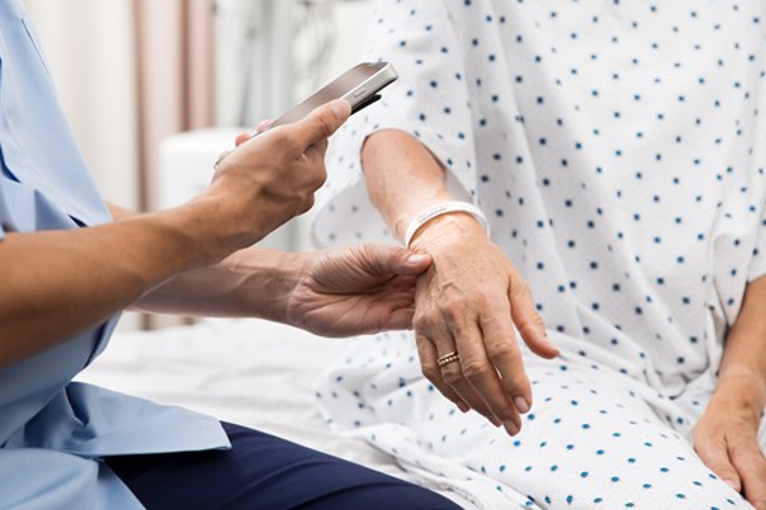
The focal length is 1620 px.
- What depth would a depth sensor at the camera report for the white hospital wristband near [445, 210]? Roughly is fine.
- The white hospital wristband near [445, 210] sits about 1.5 m away.
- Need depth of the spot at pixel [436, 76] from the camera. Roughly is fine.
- About 1.6 m.
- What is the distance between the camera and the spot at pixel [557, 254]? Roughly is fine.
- Somewhere near 1.6 m.
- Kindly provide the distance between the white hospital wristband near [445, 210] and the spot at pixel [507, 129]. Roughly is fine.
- Just about 0.2 m.
